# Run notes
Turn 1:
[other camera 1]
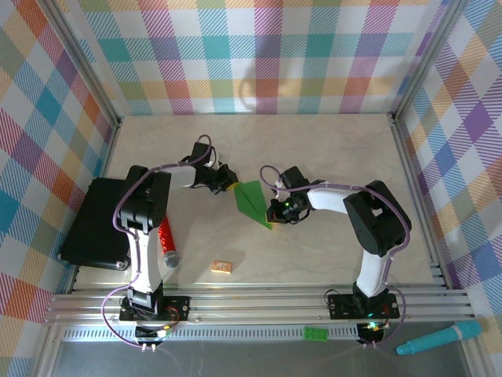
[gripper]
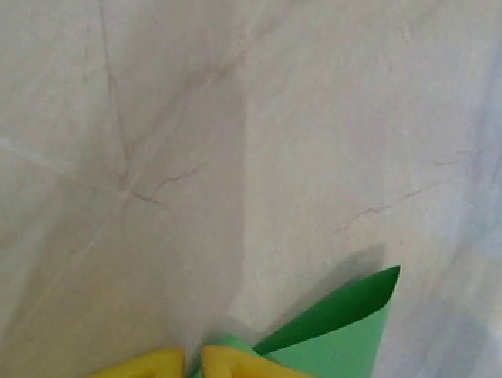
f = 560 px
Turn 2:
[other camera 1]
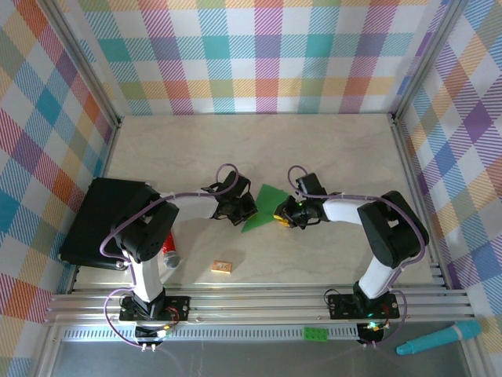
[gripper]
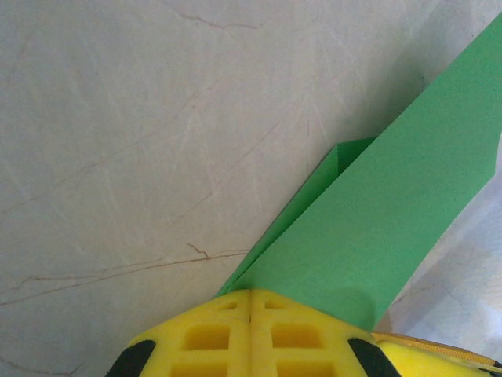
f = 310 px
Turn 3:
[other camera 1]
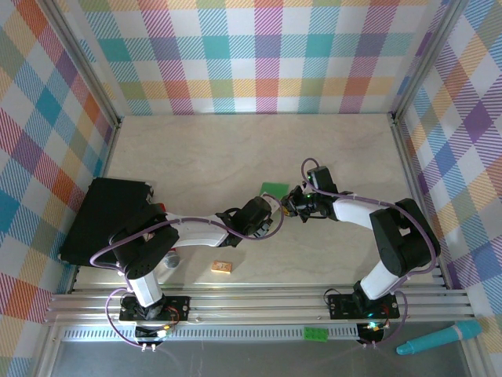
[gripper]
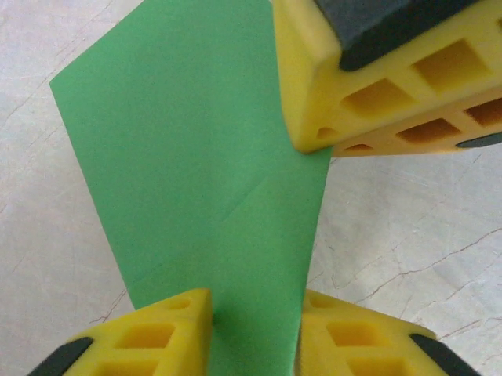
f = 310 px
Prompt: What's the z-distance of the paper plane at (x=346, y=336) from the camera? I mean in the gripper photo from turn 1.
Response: The paper plane at (x=346, y=336) appears at a camera distance of 13.6 cm.

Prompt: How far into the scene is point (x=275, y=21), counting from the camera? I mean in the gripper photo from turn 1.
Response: The estimated depth of point (x=275, y=21) from the camera is 8.8 cm.

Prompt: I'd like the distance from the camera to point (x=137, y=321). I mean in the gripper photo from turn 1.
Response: Point (x=137, y=321) sits 8.3 cm from the camera.

